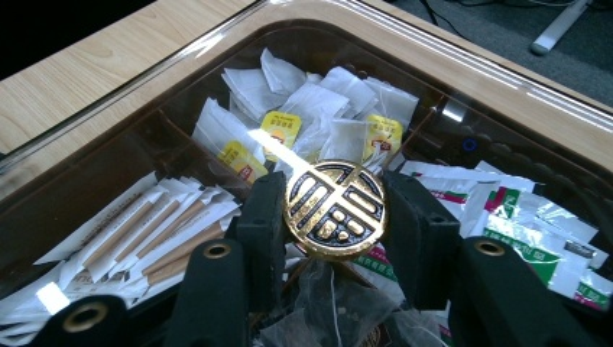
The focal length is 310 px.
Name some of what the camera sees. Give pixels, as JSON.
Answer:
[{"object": "clear glass lid", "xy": [217, 51]}]

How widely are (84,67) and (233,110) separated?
0.18 meters

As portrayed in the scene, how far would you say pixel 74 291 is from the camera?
154 millimetres

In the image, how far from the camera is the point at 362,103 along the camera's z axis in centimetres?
20.6

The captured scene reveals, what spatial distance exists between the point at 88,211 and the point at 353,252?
0.16 metres

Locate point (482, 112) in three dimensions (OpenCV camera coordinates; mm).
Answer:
(107, -38, 189)

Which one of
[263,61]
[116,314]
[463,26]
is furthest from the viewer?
[463,26]

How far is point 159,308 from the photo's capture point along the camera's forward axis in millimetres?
64

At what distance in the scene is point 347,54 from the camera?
0.730 ft

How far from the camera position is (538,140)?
0.18 metres

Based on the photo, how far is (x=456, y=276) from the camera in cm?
7.3

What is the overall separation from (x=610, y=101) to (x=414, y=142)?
1480 millimetres

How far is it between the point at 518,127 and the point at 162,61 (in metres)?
0.29

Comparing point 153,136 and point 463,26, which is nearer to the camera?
point 153,136

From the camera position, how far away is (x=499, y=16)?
4.720 feet

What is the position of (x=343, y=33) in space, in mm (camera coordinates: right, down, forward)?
(26, -97, 217)

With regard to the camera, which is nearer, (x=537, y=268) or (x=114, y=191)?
(x=537, y=268)

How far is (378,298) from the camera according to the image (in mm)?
136
